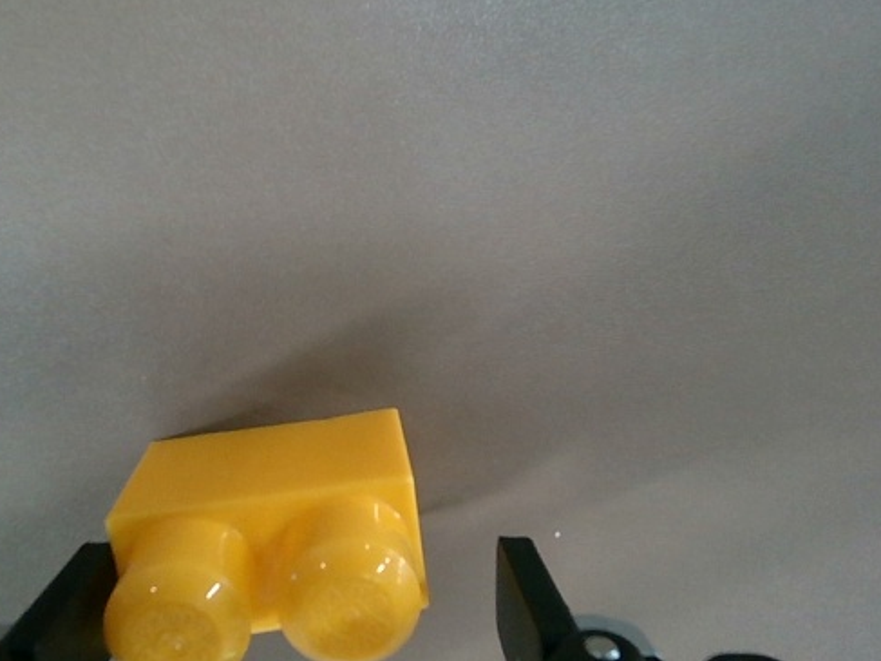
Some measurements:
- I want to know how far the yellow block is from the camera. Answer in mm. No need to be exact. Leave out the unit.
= 138
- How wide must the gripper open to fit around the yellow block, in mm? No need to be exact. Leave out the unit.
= 57
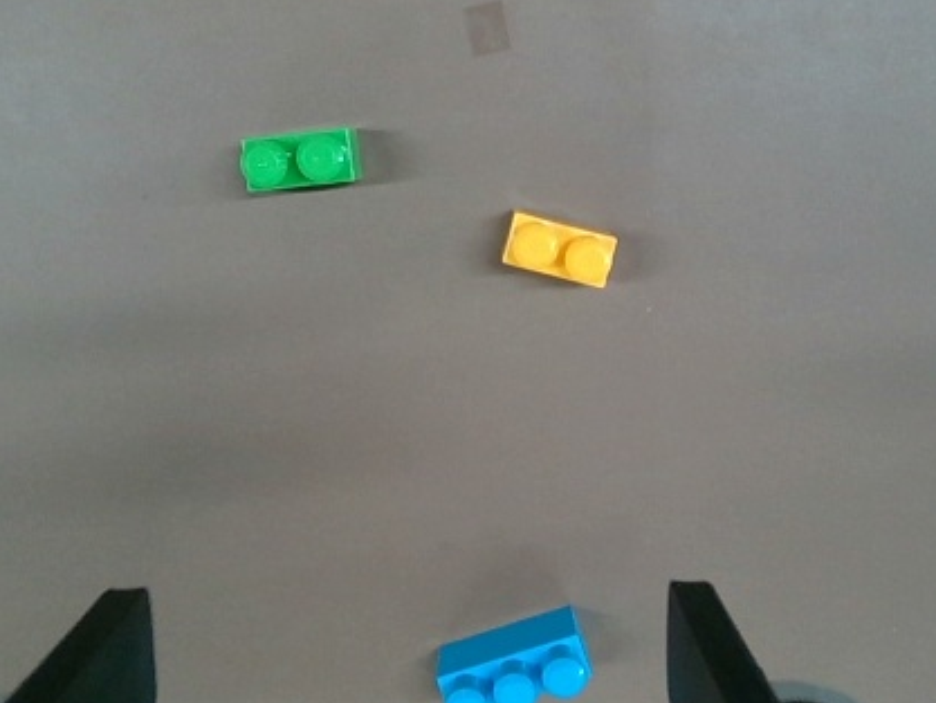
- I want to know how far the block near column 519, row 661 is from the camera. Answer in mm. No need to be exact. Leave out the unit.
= 536
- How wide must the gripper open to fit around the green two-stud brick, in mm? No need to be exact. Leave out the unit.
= 31
